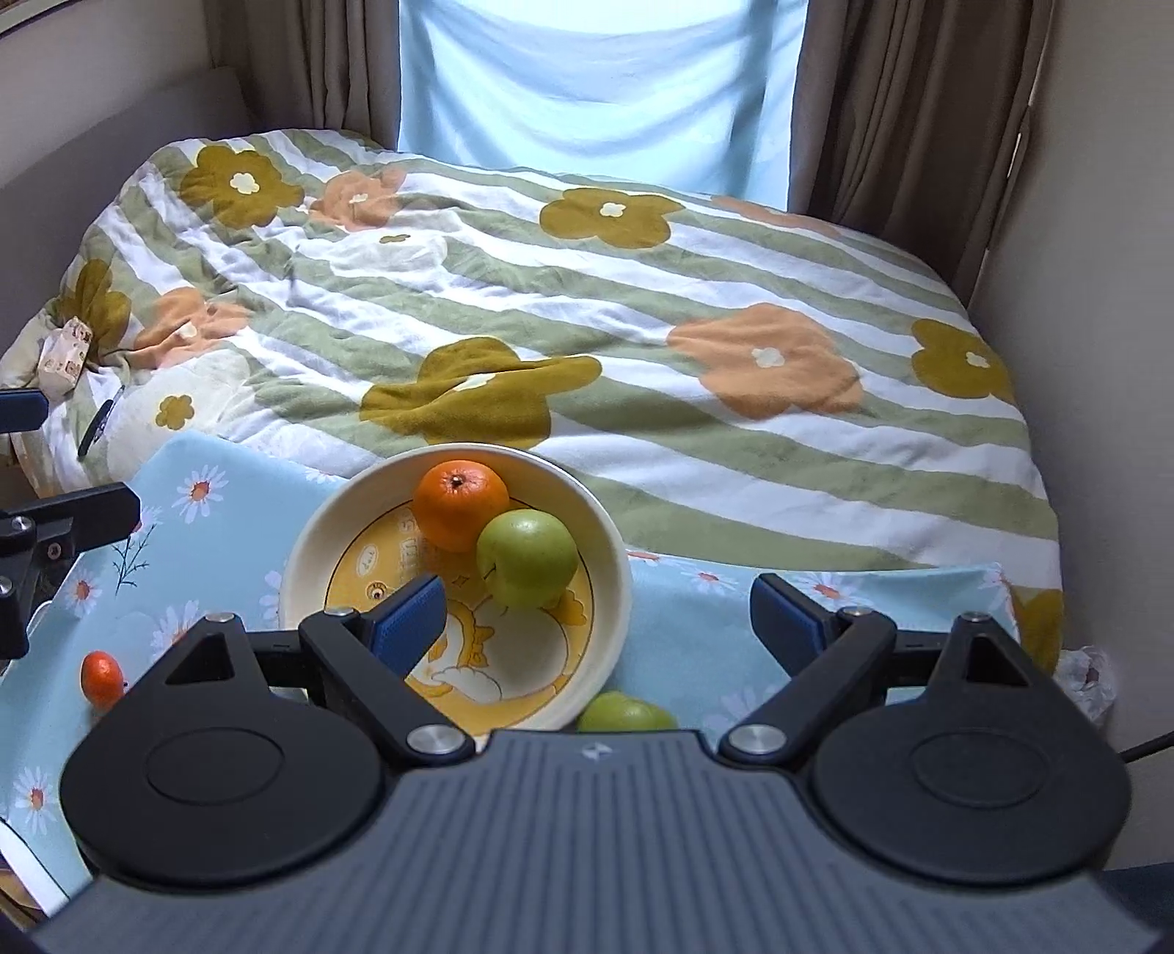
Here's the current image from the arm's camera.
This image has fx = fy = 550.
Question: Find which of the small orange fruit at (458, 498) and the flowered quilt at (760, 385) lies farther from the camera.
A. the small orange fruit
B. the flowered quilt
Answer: B

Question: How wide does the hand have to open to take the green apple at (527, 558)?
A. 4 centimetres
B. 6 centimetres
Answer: B

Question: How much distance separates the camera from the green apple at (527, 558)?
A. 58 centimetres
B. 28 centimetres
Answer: B

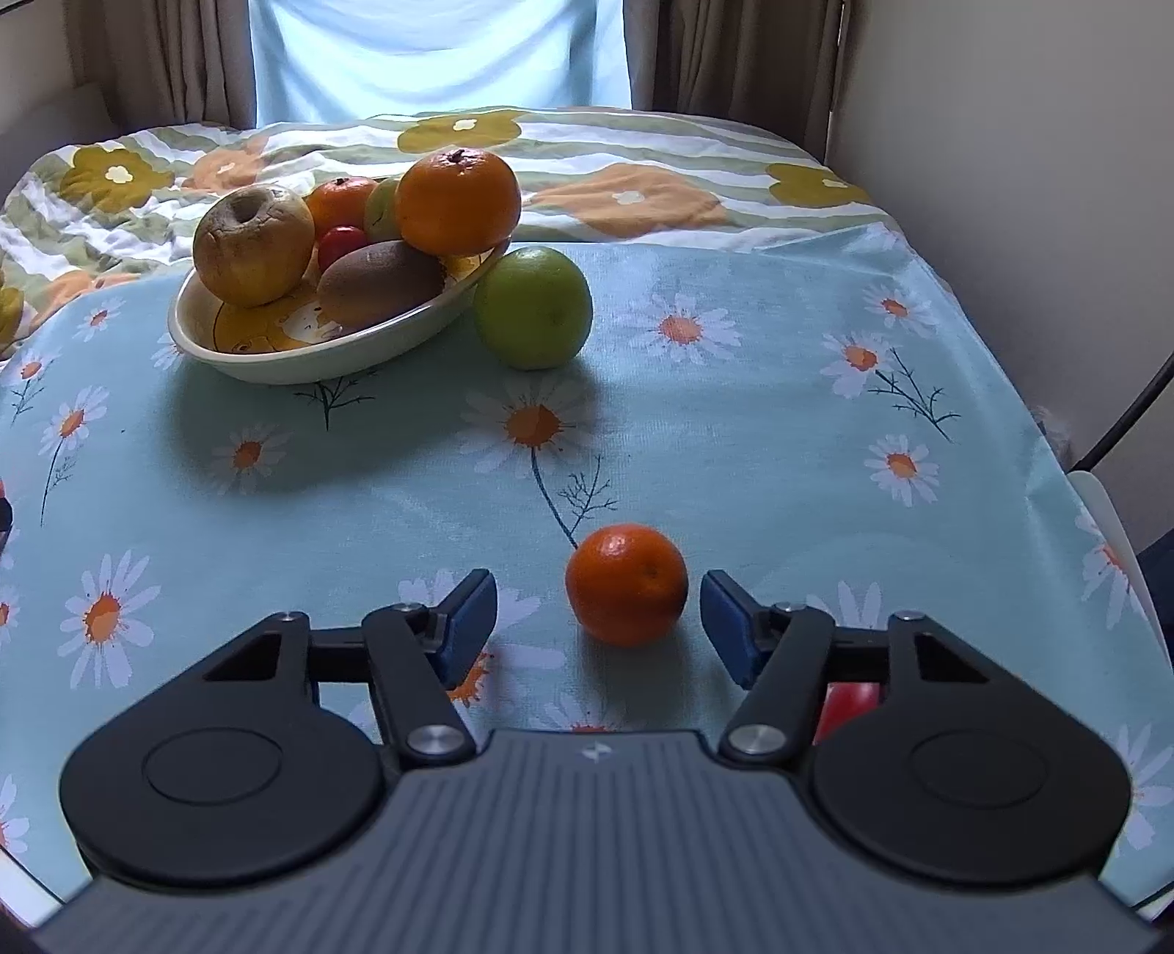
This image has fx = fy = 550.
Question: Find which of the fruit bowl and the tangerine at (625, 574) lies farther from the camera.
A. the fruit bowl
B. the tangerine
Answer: A

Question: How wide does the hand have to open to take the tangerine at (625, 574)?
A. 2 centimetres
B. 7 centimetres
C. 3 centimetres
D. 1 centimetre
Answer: C

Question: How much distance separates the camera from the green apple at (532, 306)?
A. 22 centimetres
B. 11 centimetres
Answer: A

